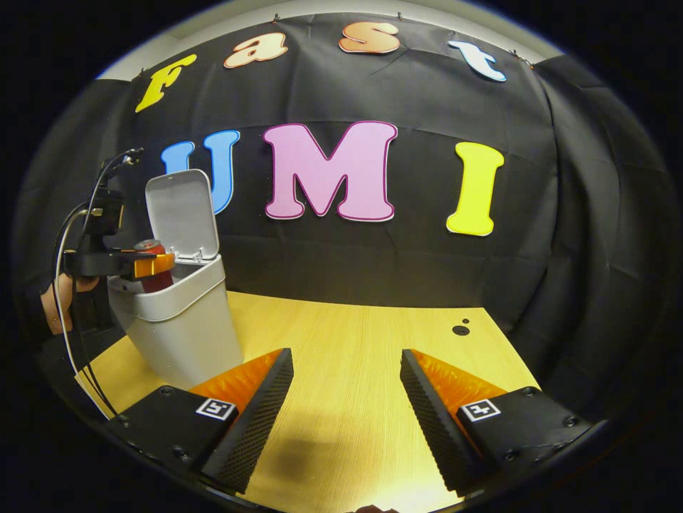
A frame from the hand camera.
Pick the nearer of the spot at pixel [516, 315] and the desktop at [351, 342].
That would be the desktop at [351, 342].

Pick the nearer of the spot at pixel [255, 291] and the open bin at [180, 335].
That would be the open bin at [180, 335].

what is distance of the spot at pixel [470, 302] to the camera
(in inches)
Its depth is about 29.2 in.

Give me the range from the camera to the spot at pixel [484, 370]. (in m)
Around 0.440 m.

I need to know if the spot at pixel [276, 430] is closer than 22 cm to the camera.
no

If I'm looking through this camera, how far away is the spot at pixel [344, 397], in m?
I'd estimate 0.386 m.

